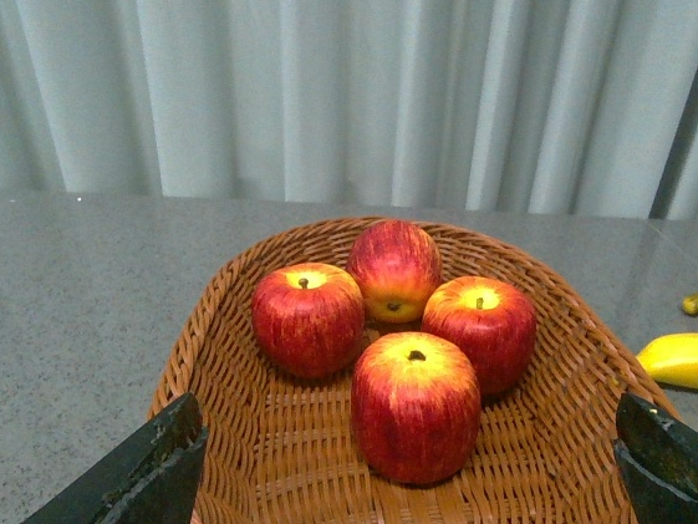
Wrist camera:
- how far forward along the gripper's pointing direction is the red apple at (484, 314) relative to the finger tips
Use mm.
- 161 millimeters from the fingertips.
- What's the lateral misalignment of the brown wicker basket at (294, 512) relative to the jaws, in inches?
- Close to 1.5 inches left.
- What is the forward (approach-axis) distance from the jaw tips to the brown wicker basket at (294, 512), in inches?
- Approximately 3.0 inches.
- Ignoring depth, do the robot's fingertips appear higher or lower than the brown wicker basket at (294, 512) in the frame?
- In the frame, the robot's fingertips appear higher than the brown wicker basket at (294, 512).
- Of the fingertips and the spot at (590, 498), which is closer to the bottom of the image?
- The spot at (590, 498) is nearer the bottom of the image than the fingertips.
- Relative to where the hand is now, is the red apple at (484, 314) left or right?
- Looks like right.
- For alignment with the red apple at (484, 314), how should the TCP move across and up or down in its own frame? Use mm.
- Go 64 millimeters right and 80 millimeters down.
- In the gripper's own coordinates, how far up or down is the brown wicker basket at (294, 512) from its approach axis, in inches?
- Move 5.5 inches down.
